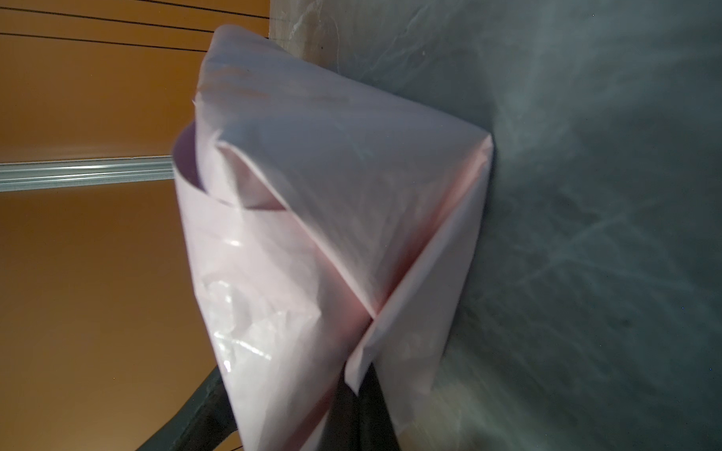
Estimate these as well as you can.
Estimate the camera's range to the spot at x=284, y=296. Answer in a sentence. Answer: The spot at x=284, y=296 lies at roughly 2.8 inches from the camera.
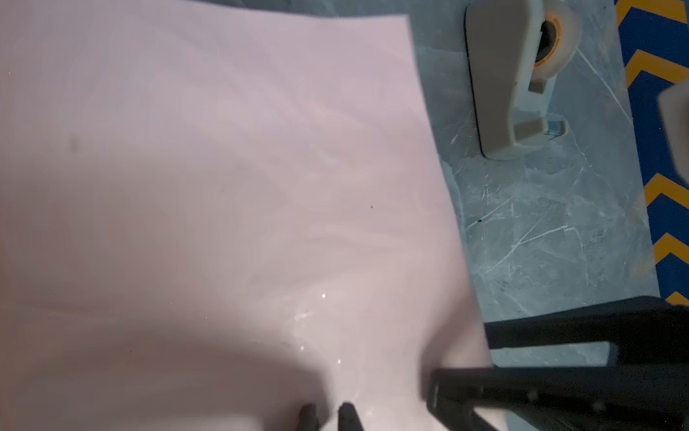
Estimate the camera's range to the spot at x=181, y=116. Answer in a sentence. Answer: The spot at x=181, y=116 lies at roughly 3.0 inches from the camera.
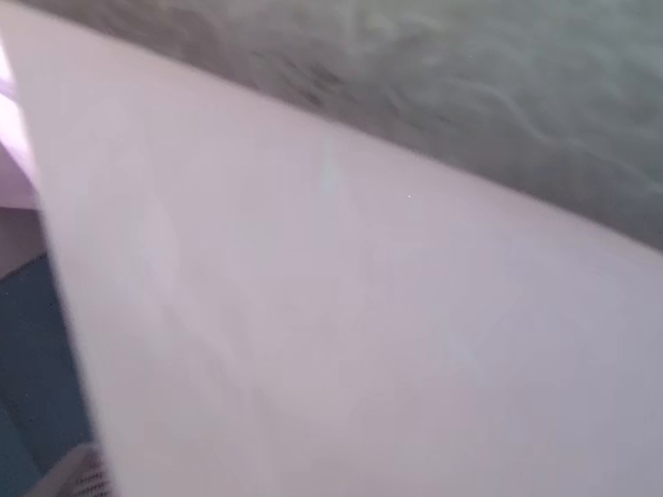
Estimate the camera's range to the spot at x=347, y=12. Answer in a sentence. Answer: The spot at x=347, y=12 lies at roughly 3.8 inches from the camera.
